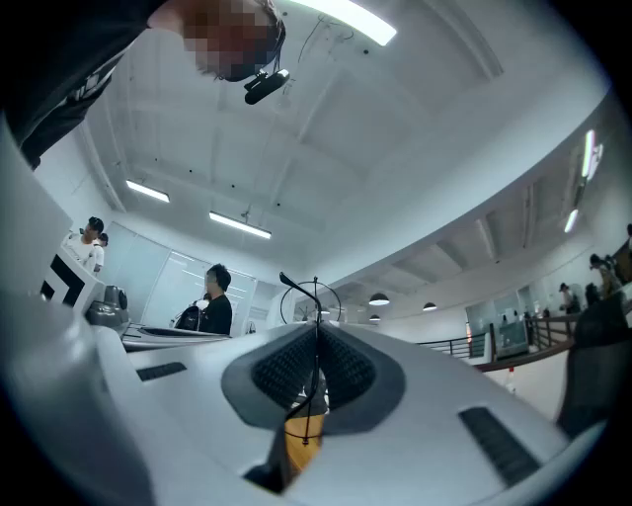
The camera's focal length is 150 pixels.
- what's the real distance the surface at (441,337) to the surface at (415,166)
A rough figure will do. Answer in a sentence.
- A string stretched from the surface at (441,337) to the surface at (415,166) would measure 5.4 metres.
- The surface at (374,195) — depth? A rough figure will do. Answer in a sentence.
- In camera coordinates, the surface at (374,195) has a depth of 2.1 metres.
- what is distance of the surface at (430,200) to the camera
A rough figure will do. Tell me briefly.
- The surface at (430,200) is at a depth of 1.2 metres.
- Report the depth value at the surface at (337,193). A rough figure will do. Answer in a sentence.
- Along the camera's viewing axis, the surface at (337,193) is 2.7 metres out.
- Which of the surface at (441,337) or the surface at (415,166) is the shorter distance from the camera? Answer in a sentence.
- Of the surface at (441,337) and the surface at (415,166), the camera is closer to the surface at (415,166).
